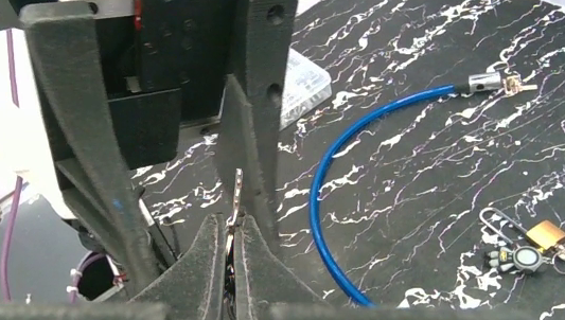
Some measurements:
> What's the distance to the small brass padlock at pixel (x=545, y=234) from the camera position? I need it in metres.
0.524
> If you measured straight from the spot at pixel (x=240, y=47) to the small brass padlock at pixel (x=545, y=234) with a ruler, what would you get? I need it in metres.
0.471
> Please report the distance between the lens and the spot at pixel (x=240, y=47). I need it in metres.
0.184
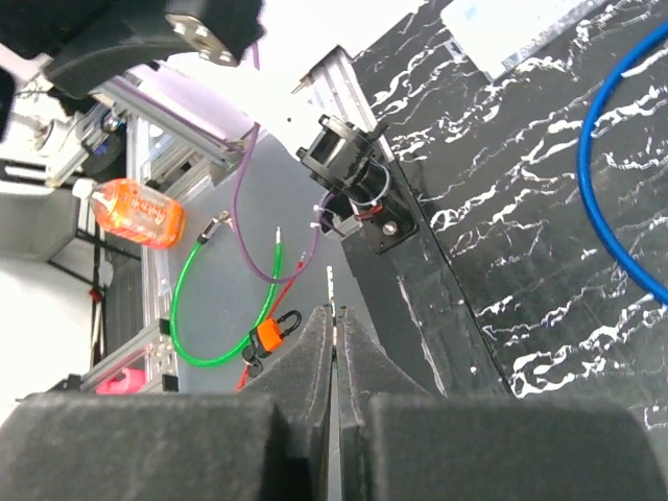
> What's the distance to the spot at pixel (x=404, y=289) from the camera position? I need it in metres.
0.570
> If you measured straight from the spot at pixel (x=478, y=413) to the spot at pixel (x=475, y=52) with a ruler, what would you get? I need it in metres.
0.649
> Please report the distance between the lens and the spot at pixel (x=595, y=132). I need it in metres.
0.491
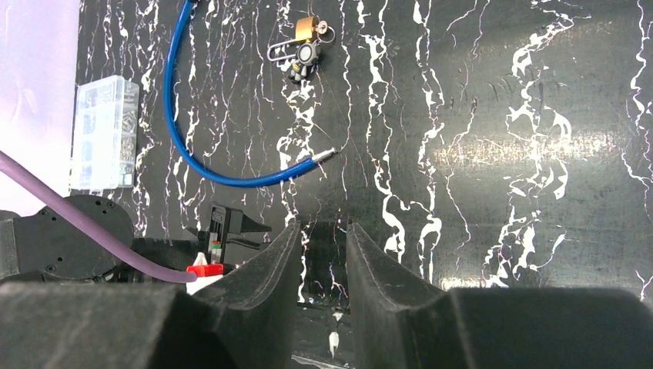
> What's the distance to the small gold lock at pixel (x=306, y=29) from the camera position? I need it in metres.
0.431
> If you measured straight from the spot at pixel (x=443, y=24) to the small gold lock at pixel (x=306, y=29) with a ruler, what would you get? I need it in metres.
0.171
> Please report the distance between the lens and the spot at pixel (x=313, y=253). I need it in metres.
0.419
